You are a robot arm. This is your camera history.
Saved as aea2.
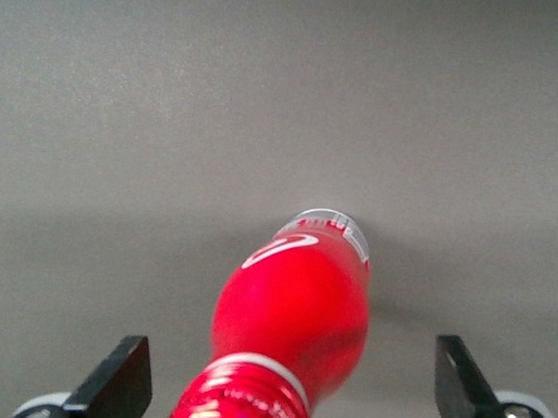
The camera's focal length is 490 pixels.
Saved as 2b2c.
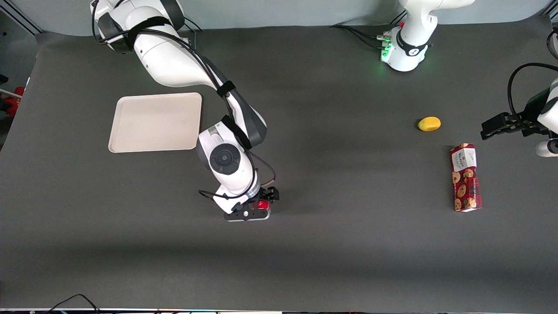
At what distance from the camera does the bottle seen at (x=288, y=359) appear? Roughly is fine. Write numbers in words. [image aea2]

Five inches.

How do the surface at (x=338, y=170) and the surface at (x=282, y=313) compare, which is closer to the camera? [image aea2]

The surface at (x=282, y=313).

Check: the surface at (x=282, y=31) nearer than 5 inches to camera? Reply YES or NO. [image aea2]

NO.

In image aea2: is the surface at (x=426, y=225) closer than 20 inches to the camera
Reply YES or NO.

YES.

